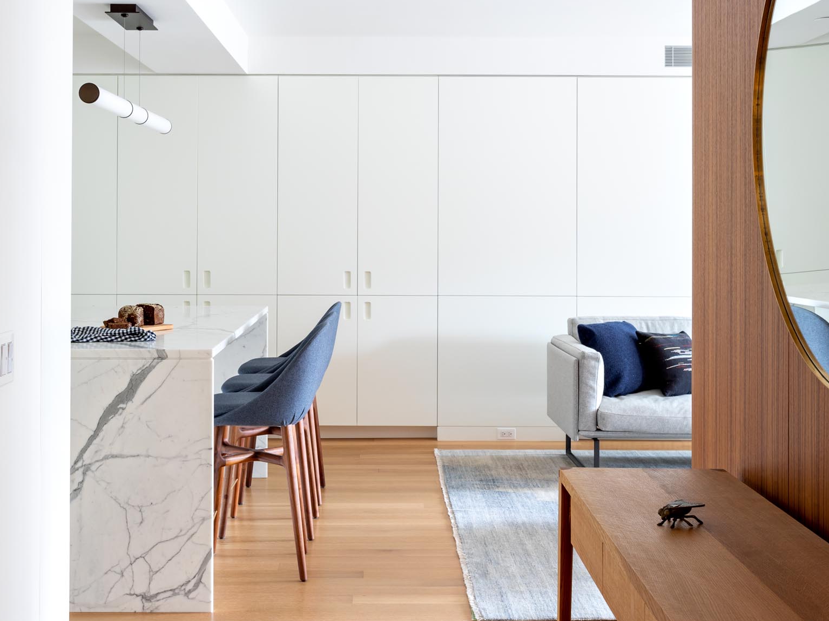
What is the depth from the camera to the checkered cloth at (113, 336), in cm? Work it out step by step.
Edge pixels: (70, 335), (155, 335)
True size parallel to the image plane ~ 31.2 cm
Apparent size = 155 - 70 = 85 px
Focal length ~ 980 px
Depth = focal length * true size / apparent size = 980 * 31.2 / 85 = 359.7 cm
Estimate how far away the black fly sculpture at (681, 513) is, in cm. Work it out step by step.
Edge pixels: (657, 522), (703, 522)
True size parallel to the image plane ~ 7.9 cm
Apparent size = 703 - 657 = 46 px
Depth = focal length * true size / apparent size = 980 * 7.9 / 46 = 168.3 cm
